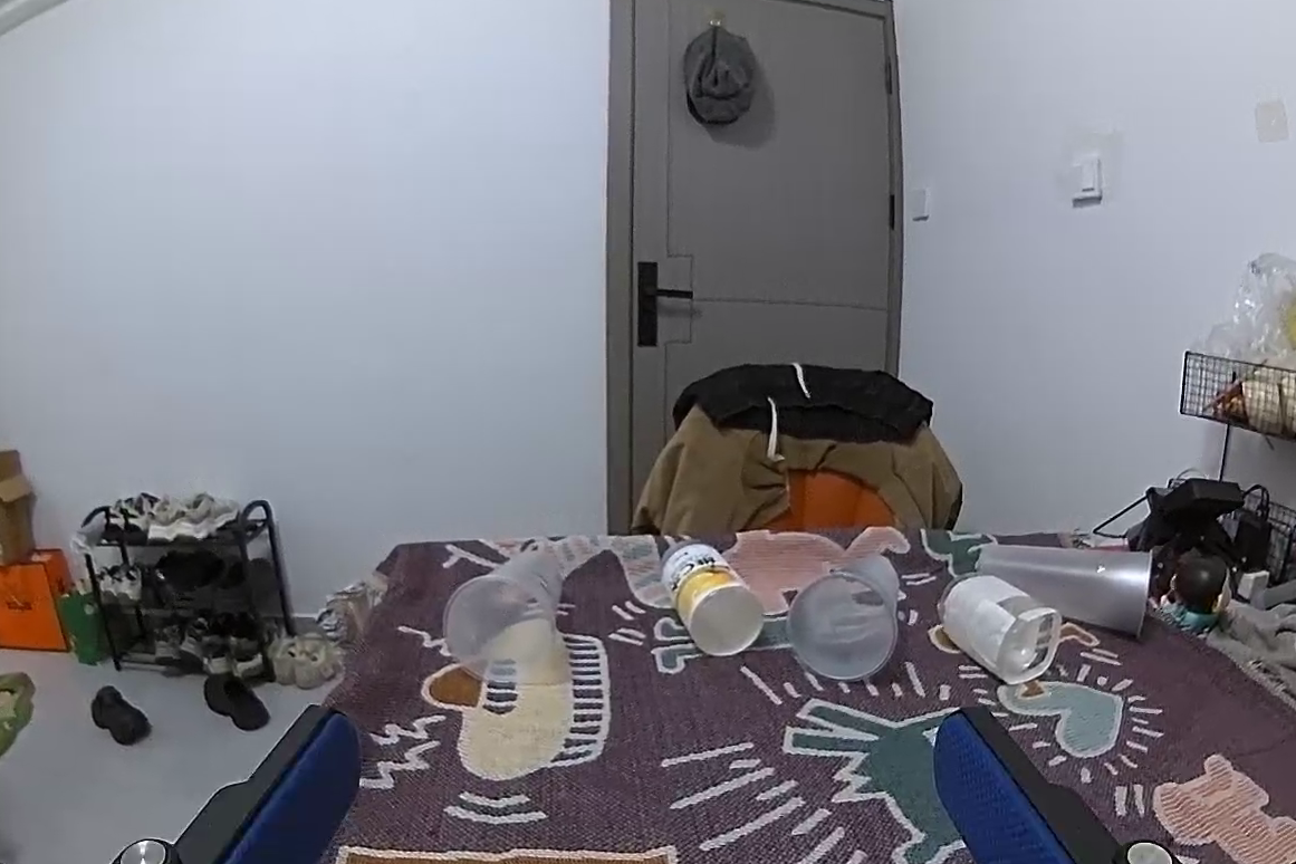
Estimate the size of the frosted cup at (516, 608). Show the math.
Real size ≈ 9.3 cm
Opposite edges: (444, 632), (559, 595)
Size in the image = sqrt((559 - 444)^2 + (632 - 595)^2) = 121 px
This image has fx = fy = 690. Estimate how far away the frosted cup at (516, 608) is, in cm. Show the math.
Depth = focal length * real size / size in the image = 690 * 9.3 / 121 = 53.0 cm
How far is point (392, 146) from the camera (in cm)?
161.3
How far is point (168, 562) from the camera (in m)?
1.66
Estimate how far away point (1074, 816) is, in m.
0.07
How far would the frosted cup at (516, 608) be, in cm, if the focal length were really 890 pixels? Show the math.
Depth = focal length * real size / size in the image = 890 * 9.3 / 121 = 68.4 cm
